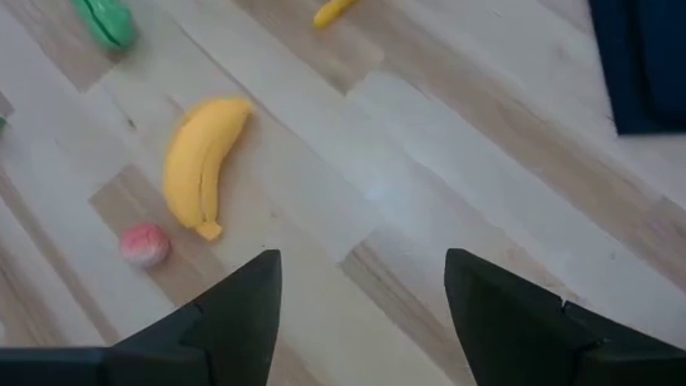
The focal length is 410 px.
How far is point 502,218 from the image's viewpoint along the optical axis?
10.21 inches

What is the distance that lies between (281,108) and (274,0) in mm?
96

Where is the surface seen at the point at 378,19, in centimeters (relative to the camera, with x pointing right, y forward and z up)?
(2.6, 30.8, 13.1)

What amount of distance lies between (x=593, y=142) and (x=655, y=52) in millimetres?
75

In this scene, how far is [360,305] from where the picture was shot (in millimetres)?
246

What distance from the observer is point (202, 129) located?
0.251 meters

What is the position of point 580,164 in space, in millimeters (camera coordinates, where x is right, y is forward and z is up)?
(153, 269, 18)

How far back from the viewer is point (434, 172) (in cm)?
27.0

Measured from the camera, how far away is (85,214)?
26.8 cm

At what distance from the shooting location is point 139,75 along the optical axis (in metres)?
0.300

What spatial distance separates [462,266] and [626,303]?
20.7 cm

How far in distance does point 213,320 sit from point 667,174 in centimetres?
30.3

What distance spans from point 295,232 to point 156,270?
0.092 meters

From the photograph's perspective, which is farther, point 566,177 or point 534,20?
point 534,20

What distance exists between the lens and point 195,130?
0.251m

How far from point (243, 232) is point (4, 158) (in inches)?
7.46

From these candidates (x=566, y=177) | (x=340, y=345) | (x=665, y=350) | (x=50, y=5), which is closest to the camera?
(x=665, y=350)

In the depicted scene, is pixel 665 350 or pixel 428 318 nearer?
pixel 665 350

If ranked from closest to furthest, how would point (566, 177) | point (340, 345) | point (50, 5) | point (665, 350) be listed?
point (665, 350) < point (340, 345) < point (566, 177) < point (50, 5)

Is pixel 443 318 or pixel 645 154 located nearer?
pixel 443 318

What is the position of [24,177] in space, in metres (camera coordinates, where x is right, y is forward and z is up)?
(-0.226, 0.278, 0.011)

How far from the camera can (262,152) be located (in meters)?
0.278

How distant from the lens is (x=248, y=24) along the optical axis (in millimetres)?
310
